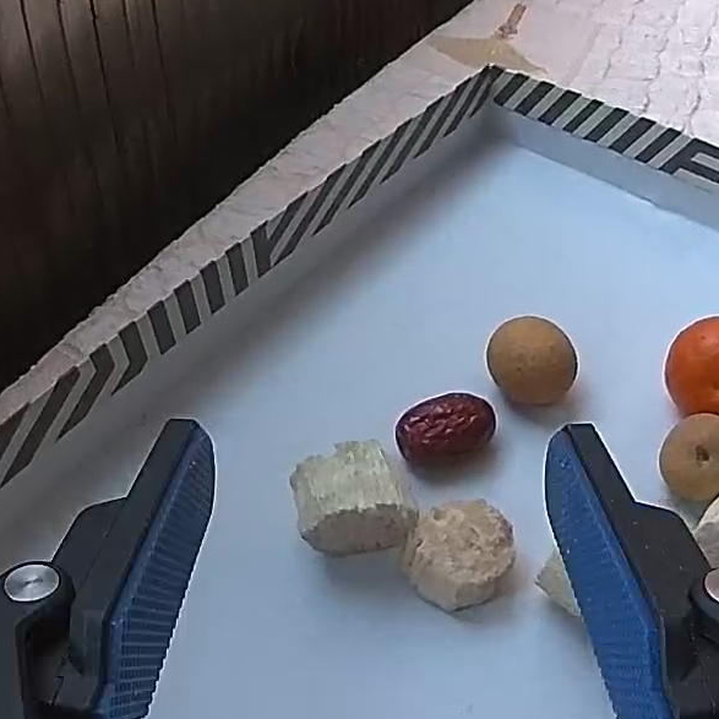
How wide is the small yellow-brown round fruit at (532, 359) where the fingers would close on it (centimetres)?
approximately 2.8 cm

